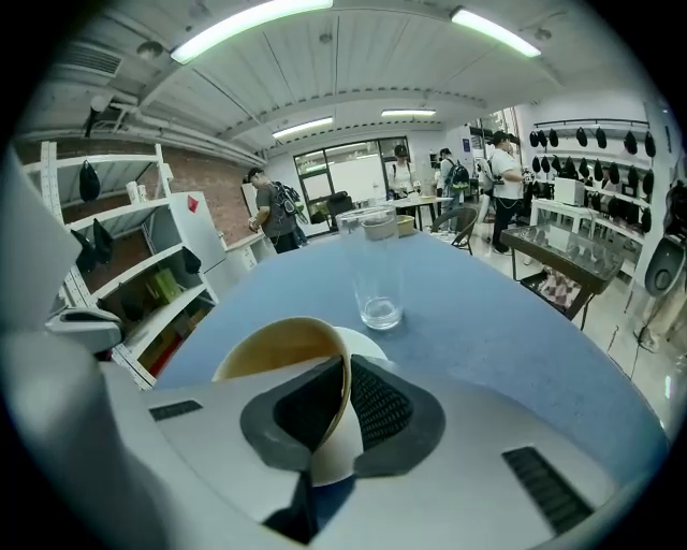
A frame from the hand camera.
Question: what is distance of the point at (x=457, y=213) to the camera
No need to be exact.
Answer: Close to 139 cm.

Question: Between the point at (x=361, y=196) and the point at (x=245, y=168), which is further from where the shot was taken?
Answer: The point at (x=361, y=196) is further.

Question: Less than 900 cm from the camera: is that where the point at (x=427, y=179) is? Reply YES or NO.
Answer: YES

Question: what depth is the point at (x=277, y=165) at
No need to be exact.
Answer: Roughly 392 cm from the viewpoint.

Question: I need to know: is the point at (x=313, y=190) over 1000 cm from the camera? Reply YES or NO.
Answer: NO

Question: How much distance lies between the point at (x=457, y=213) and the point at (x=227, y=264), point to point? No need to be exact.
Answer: It's about 266 cm.

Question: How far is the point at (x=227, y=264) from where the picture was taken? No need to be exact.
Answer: 173 cm from the camera.

